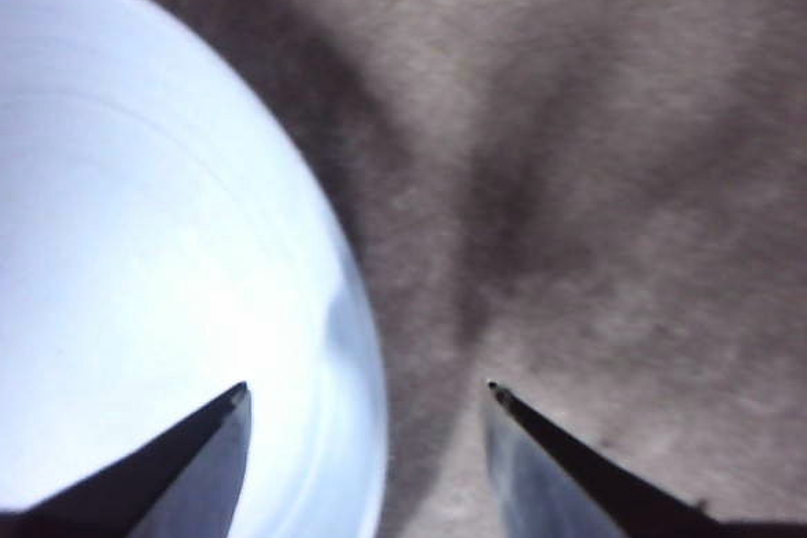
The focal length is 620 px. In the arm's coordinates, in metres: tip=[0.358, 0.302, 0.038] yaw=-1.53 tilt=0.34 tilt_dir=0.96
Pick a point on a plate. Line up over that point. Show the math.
Plate: pixel (104, 295)
Going straight down, the gripper lands at: (377, 395)
Error right in the picture ≈ -0.082 m
Error up in the picture ≈ 0.013 m
Picture right, in the arm's axes = (cos(yaw), sin(yaw)) = (cos(-1.53), sin(-1.53)) = (0.041, -0.999)
Picture up, in the arm's axes = (-sin(yaw), cos(yaw)) = (0.999, 0.041)
Move = error right · picture right + error up · picture up = -0.082 · (0.041, -0.999) + 0.013 · (0.999, 0.041) = (0.010, 0.082) m
Goal = tip + move = (0.358, 0.302) + (0.010, 0.082) = (0.368, 0.384) m
Distance to move = √(0.010² + 0.082²) = 0.083 m
Lined up already (within 0.02 m)? 0.083 ≥ 0.02, so no
